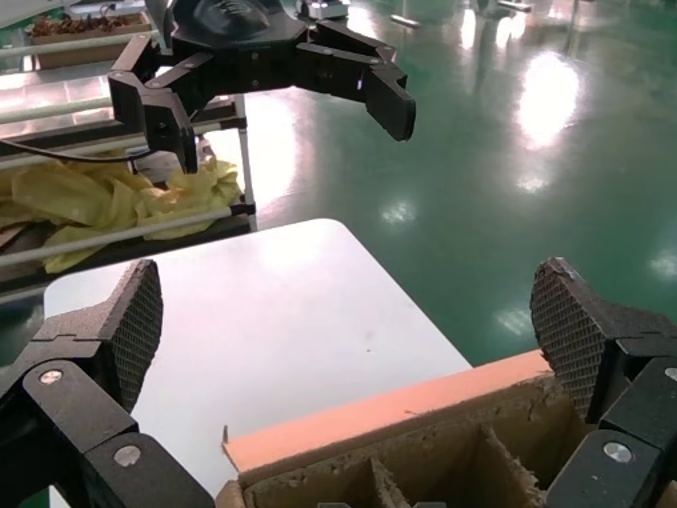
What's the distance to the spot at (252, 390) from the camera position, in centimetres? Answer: Somewhere near 82.5 cm.
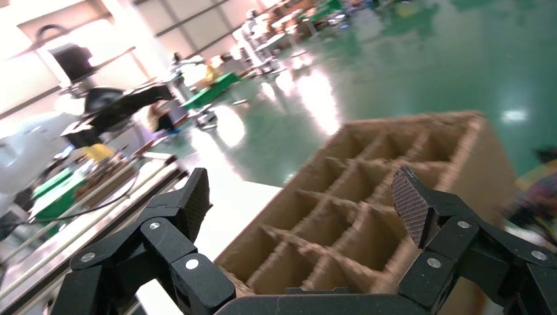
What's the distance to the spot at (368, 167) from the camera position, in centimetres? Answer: Somewhere near 50.0 cm.
